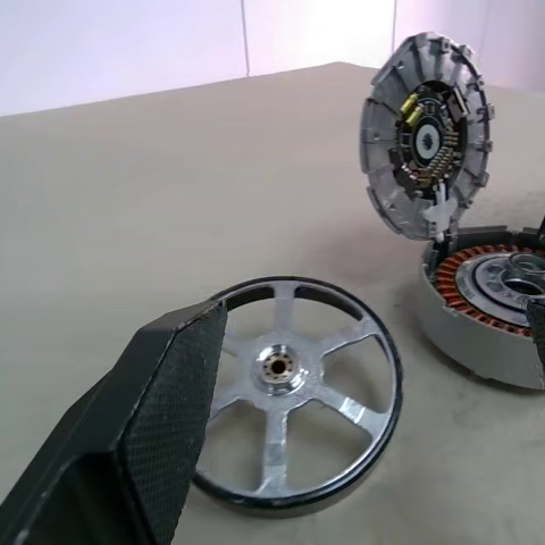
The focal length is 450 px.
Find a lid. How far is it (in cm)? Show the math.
Pixel: (426, 112)
Edges: (417, 239), (434, 34)
Span in pixels = √((434 − 417)² + (239 − 34)²) = 206 px
Actual span ≈ 8.5 cm
Depth = focal length × actual span / span in pixels = 450 × 8.5 / 206 = 18.6 cm
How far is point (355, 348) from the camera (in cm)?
19.2
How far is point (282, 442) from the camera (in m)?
0.131
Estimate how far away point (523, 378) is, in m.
0.163
